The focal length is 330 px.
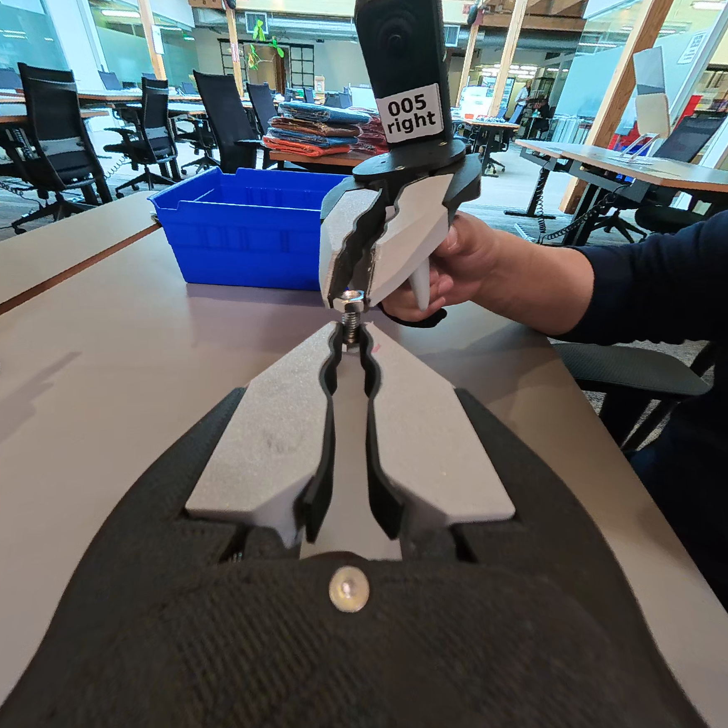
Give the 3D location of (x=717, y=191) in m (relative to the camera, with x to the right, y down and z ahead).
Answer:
(1.590, -0.784, 1.549)

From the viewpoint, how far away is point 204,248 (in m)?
0.381

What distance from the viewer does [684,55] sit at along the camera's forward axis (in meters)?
3.827

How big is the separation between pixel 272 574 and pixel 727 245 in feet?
1.376

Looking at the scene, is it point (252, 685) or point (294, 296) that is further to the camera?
point (294, 296)

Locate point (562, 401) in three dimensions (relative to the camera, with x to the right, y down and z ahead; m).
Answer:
(0.172, 0.031, 0.300)

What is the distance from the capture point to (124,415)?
0.247m

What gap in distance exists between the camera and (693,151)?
8.417 ft

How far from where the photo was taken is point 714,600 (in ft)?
0.616

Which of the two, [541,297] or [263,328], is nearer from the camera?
[541,297]

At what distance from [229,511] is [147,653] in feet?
0.074

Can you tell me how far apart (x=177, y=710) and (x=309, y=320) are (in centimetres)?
34.6

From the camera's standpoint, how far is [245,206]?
34.6 cm

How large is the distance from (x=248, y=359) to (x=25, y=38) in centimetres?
767.2

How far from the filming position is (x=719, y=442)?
280 millimetres

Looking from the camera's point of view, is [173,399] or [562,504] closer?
[562,504]

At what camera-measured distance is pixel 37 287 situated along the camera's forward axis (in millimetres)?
384
